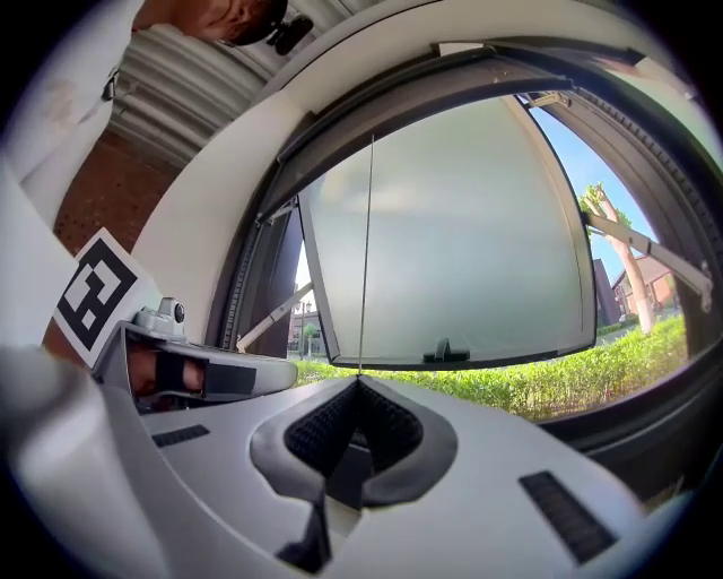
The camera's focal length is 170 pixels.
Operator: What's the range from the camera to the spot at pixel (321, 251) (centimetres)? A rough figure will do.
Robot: 61 cm.
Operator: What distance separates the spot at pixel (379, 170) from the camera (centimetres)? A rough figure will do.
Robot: 47 cm.
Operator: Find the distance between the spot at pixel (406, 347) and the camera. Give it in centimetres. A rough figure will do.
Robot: 47 cm.
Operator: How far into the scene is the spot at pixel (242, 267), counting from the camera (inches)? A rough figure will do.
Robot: 15 in.
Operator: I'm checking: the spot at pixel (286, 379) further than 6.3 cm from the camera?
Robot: Yes.
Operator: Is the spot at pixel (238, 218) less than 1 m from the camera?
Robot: Yes.
